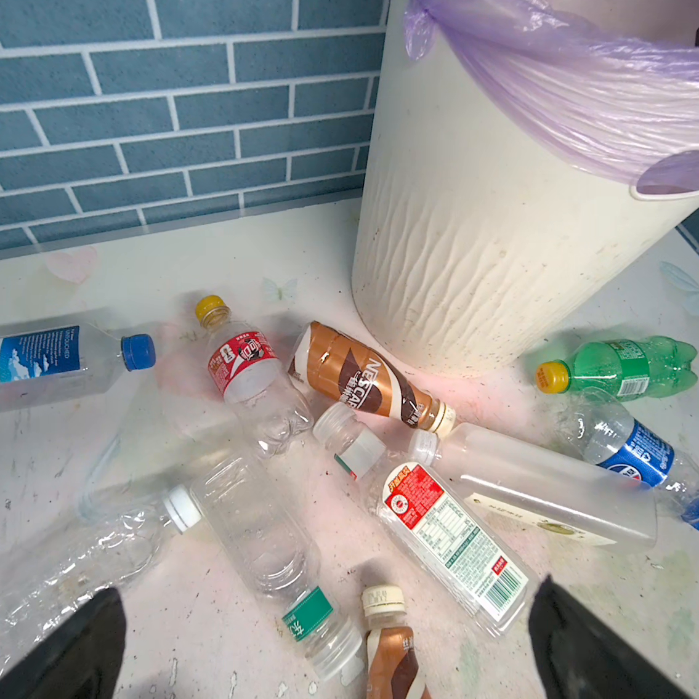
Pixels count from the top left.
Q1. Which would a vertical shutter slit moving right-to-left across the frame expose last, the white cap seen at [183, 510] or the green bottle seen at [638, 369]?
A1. the white cap

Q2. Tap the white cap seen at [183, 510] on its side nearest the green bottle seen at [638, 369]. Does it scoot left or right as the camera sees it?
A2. left

